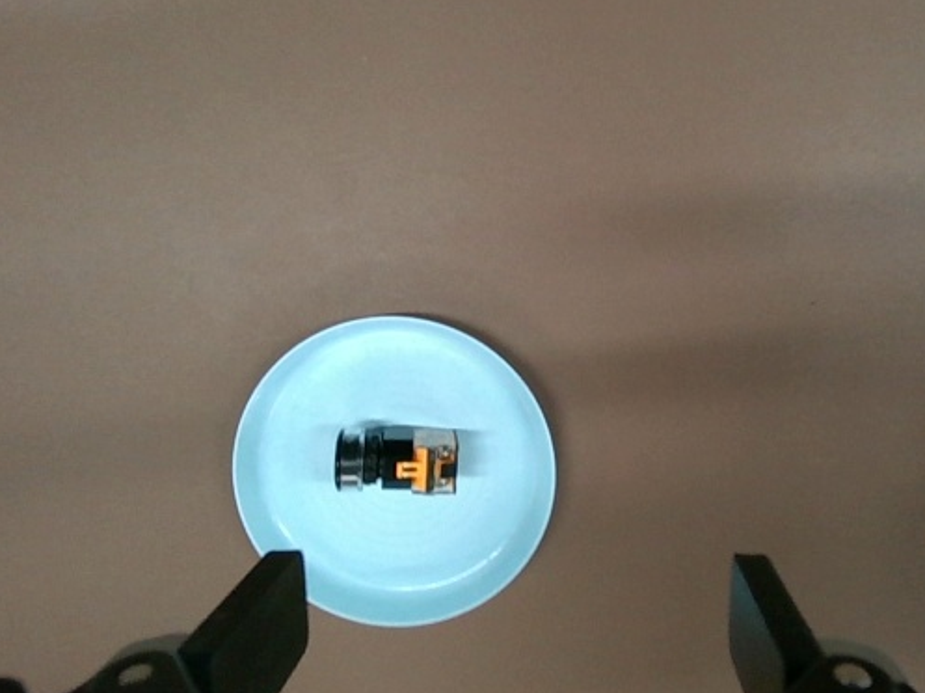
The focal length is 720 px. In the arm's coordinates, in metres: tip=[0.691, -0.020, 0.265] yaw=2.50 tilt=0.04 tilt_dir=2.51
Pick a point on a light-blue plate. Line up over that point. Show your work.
Light-blue plate: pixel (395, 556)
Spot straight below the gripper: (531, 391)
Offset right in the picture ≈ -0.085 m
Offset up in the picture ≈ -0.101 m
Picture right, in the arm's axes = (cos(yaw), sin(yaw)) = (cos(2.50), sin(2.50)) = (-0.801, 0.598)
Picture up, in the arm's axes = (-sin(yaw), cos(yaw)) = (-0.598, -0.801)
Move = offset right · picture right + offset up · picture up = -0.085 · (-0.801, 0.598) + (-0.101) · (-0.598, -0.801) = (0.128, 0.030) m
Target = tip + move = (0.691, -0.020) + (0.128, 0.030) = (0.819, 0.010) m
Distance to move = √(0.128² + 0.030²) = 0.131 m
Lined up already (within 0.02 m)? 0.131 ≥ 0.02, so no
